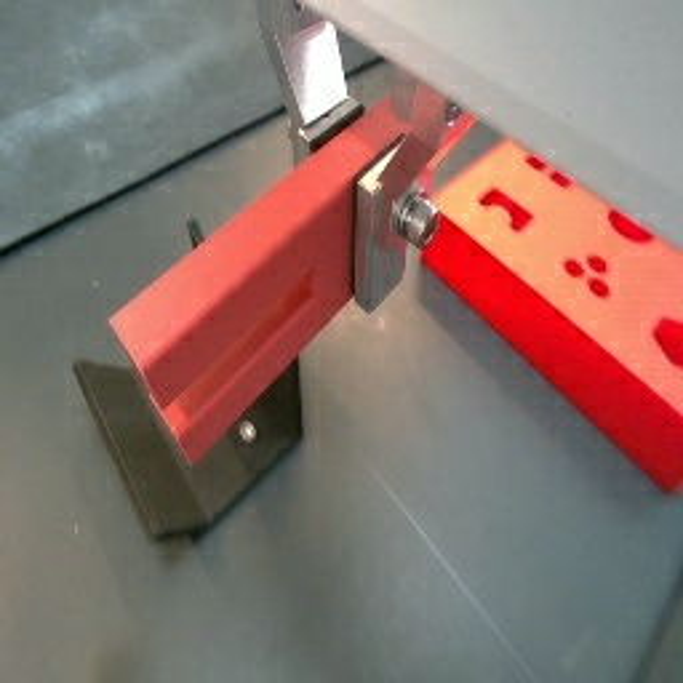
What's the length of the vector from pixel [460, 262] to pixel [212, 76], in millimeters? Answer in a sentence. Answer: Measured in 3D, the distance from pixel [460, 262] to pixel [212, 76] is 321 millimeters.
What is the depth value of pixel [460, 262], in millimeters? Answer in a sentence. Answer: Relative to the camera, pixel [460, 262] sits at a depth of 349 millimeters.
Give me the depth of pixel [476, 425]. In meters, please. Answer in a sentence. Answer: From the lens, pixel [476, 425] is about 0.305 meters away.
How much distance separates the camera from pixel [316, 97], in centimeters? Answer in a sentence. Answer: Pixel [316, 97] appears at a camera distance of 13.6 centimeters.
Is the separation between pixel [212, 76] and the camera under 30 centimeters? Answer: no
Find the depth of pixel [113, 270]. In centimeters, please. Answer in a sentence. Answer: Seen from the camera, pixel [113, 270] lies at a depth of 37.5 centimeters.
